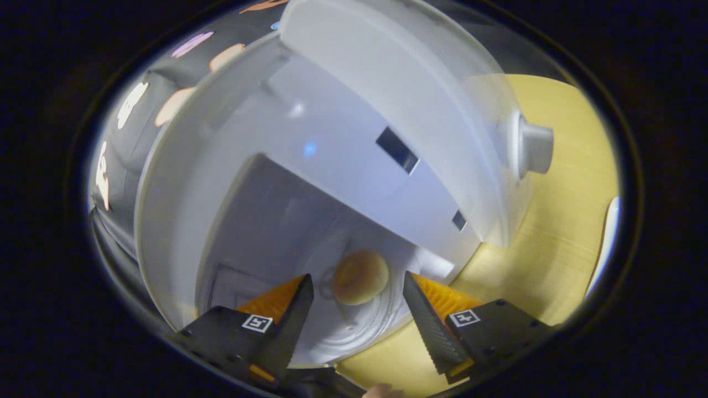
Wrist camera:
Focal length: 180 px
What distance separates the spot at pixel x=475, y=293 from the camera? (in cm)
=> 13.6 centimeters
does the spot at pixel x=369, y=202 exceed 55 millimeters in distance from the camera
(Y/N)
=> Y
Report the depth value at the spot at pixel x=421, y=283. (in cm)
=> 11.3 centimeters
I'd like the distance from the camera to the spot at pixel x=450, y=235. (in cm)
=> 11.4 centimeters
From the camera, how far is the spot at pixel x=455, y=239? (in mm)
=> 119 millimeters
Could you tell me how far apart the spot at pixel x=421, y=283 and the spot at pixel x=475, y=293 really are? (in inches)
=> 3.8 inches
